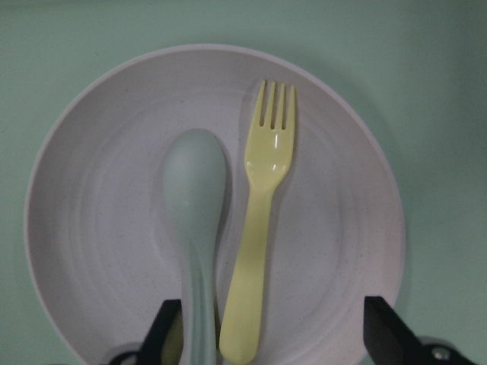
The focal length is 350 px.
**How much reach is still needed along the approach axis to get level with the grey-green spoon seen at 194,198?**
0.031 metres

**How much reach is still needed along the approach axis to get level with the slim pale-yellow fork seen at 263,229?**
0.031 metres

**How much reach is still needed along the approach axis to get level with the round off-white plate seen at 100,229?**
0.048 metres

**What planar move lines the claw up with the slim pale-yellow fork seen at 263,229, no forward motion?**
left: 0.002 metres and up: 0.031 metres

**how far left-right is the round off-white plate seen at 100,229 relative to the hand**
left: 0.097 metres

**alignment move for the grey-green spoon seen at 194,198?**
left: 0.039 metres and up: 0.047 metres

